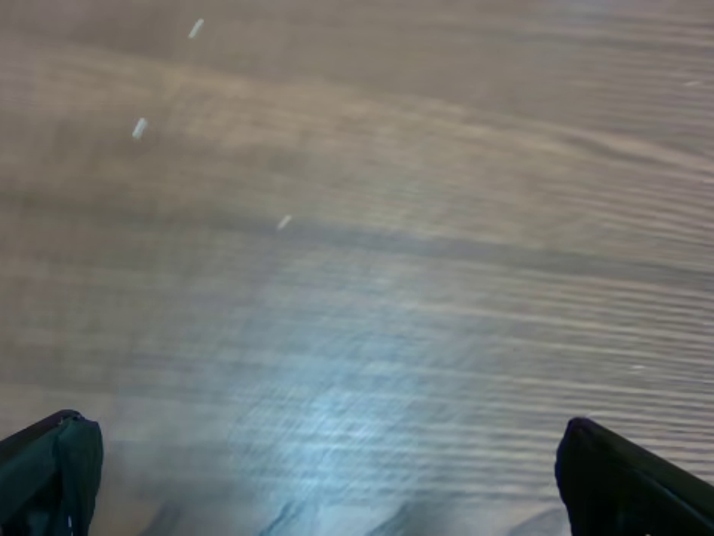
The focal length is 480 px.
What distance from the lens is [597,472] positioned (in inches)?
3.37

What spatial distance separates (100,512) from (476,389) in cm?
11.3

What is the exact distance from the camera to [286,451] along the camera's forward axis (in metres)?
0.13

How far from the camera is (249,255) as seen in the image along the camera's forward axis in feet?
0.53

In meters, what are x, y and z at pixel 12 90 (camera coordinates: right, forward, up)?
(-0.126, 0.168, 0.065)

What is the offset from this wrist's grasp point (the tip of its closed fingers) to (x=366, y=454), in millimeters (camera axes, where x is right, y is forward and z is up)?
(10, 45, -20)

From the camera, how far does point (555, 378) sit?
0.551 ft

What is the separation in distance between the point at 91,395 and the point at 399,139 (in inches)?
5.83

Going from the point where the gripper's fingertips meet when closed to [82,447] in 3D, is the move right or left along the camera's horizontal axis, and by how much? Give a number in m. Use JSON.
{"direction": "left", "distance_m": 0.046}

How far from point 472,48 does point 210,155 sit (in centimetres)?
15.0

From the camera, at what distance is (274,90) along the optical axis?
200 mm

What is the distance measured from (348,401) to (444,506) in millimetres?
40

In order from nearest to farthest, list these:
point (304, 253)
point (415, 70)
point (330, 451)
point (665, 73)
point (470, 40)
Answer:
point (330, 451)
point (304, 253)
point (415, 70)
point (470, 40)
point (665, 73)

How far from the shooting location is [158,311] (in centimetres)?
14.4

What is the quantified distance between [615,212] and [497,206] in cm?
5.7

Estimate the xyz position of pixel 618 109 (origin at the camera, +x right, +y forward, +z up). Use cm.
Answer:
(13.2, 25.3, 8.0)

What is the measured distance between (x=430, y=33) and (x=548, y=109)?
0.227ft

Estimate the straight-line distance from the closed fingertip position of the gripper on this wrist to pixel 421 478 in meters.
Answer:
0.06

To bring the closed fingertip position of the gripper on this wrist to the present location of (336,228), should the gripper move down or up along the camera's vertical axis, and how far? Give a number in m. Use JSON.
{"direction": "up", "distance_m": 0.048}

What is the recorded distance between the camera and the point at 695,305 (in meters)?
0.20

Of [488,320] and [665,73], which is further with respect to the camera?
[665,73]

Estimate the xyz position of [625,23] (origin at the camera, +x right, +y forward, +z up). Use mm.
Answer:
(159, 297, 146)

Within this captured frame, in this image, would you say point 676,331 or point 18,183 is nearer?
point 18,183

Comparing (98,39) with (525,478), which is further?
(98,39)

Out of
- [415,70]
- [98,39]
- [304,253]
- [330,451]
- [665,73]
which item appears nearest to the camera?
[330,451]

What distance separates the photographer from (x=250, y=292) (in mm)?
154

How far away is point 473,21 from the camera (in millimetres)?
260
